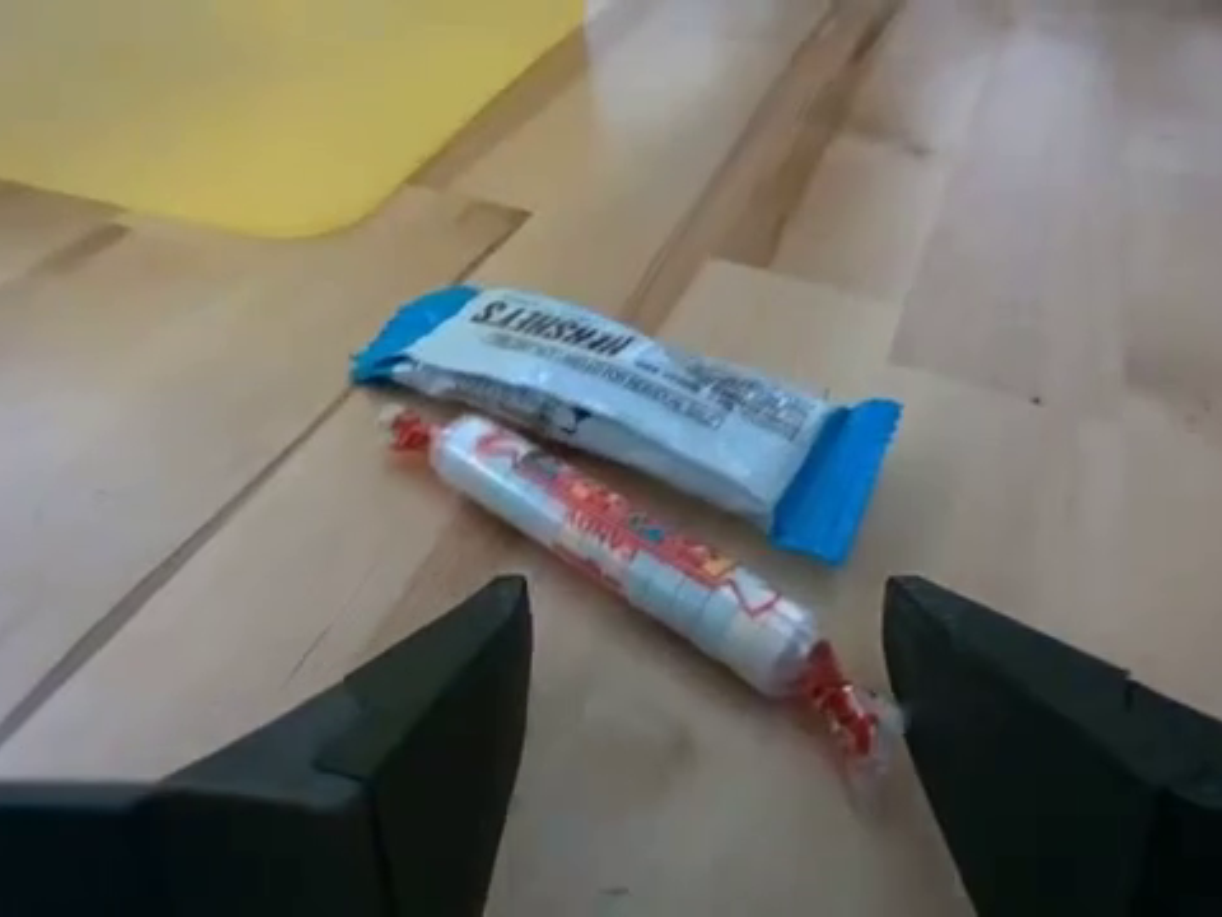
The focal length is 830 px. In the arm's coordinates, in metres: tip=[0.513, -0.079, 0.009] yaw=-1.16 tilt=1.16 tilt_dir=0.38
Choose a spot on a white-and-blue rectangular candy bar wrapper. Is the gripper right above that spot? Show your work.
White-and-blue rectangular candy bar wrapper: at (767, 449)
Where the gripper would land: (712, 609)
Offset right in the image ≈ 0.009 m
Offset up in the image ≈ 0.028 m
Image right, in the arm's axes = (cos(yaw), sin(yaw)) = (cos(-1.16), sin(-1.16)) = (0.399, -0.917)
Image up, in the arm's axes = (-sin(yaw), cos(yaw)) = (0.917, 0.399)
Move = offset right × image right + offset up × image up = 0.009 × (0.399, -0.917) + 0.028 × (0.917, 0.399) = (0.029, 0.003) m
New position = tip + move = (0.513, -0.079) + (0.029, 0.003) = (0.542, -0.076) m
Length of the move = √(0.029² + 0.003²) = 0.029 m
Lined up (within 0.02 m)? 0.029 ≥ 0.02, so no
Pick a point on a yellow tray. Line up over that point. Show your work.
Yellow tray: at (240, 115)
Where the gripper would land: (712, 609)
Offset right in the image ≈ -0.121 m
Offset up in the image ≈ 0.162 m
Image right, in the arm's axes = (cos(yaw), sin(yaw)) = (cos(-1.16), sin(-1.16)) = (0.399, -0.917)
Image up, in the arm's axes = (-sin(yaw), cos(yaw)) = (0.917, 0.399)
Move = offset right × image right + offset up × image up = -0.121 × (0.399, -0.917) + 0.162 × (0.917, 0.399) = (0.100, 0.176) m
New position = tip + move = (0.513, -0.079) + (0.100, 0.176) = (0.613, 0.097) m
Length of the move = √(0.100² + 0.176²) = 0.202 m
Lined up to begin with (within 0.02 m)? 0.202 ≥ 0.02, so no
